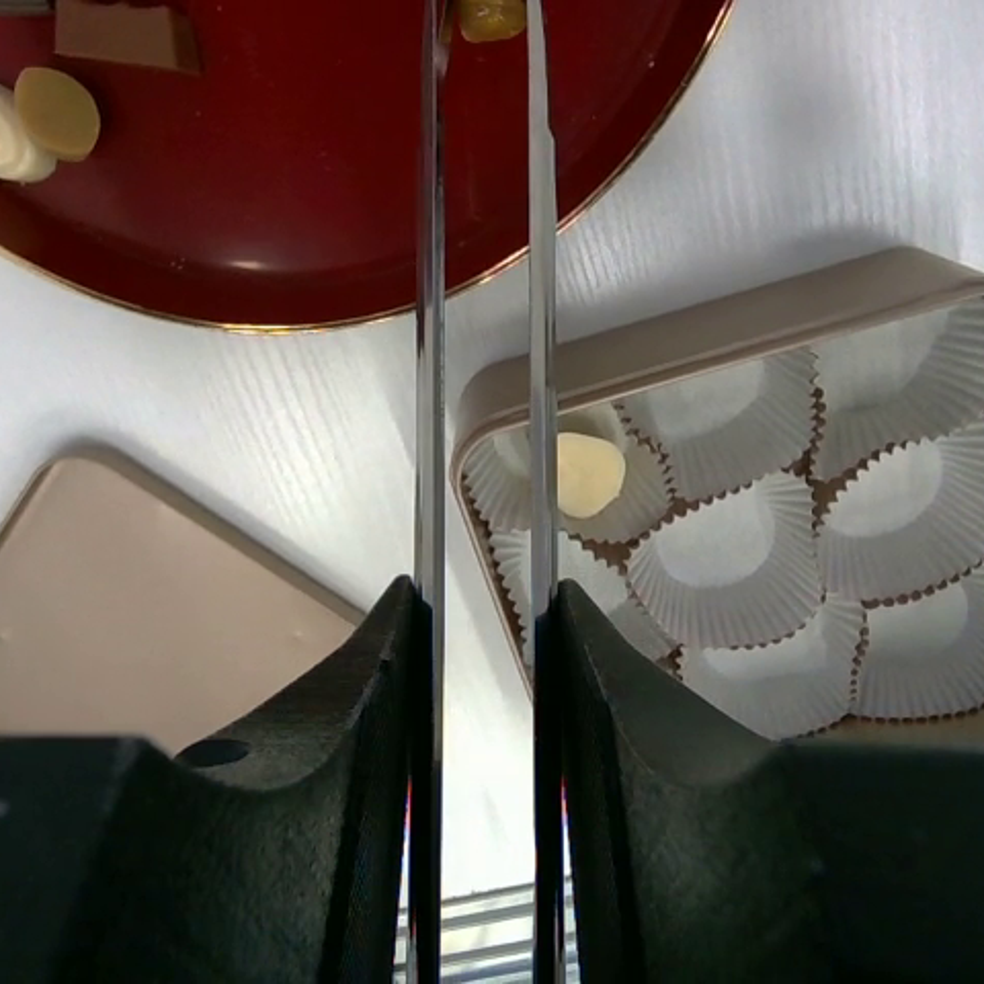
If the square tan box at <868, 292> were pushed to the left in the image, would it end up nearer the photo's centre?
yes

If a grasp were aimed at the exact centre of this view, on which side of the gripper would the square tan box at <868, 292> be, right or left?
right

